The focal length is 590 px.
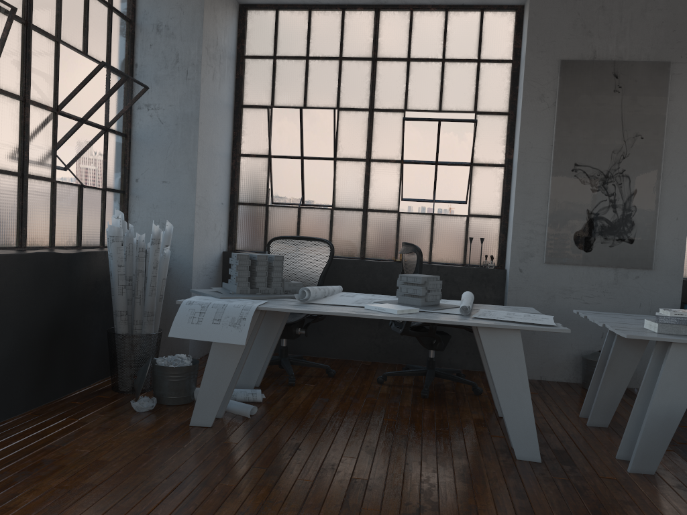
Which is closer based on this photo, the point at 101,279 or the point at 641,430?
the point at 641,430

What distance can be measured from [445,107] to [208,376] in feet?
10.8

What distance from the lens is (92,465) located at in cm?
268

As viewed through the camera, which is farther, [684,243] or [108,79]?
[684,243]

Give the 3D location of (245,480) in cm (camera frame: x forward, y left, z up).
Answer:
(261, 43, -91)

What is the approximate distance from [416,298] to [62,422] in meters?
2.10

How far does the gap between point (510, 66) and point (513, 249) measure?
162 cm

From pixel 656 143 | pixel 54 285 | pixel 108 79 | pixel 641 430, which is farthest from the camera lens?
pixel 656 143

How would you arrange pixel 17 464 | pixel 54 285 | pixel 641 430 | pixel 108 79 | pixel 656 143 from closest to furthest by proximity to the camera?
pixel 17 464 < pixel 641 430 < pixel 54 285 < pixel 108 79 < pixel 656 143

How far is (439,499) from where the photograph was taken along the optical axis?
2.53 m

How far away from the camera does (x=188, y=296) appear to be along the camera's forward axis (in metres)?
4.80

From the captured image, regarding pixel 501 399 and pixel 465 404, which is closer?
pixel 501 399

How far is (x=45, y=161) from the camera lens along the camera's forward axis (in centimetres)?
381

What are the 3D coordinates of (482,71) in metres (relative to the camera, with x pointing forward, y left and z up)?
(5.21, -1.22, 1.78)

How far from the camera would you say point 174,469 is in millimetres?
2676

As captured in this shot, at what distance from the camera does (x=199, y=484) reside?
8.32 feet

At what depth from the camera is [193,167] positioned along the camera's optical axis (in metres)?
4.74

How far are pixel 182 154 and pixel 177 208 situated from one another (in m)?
0.43

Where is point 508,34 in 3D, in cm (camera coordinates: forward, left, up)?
(516, -143, 208)

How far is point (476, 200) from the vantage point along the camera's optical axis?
17.3 ft

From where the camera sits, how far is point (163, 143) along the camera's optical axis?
4.76 meters

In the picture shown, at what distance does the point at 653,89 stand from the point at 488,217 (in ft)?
5.29

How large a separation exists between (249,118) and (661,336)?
3966 mm
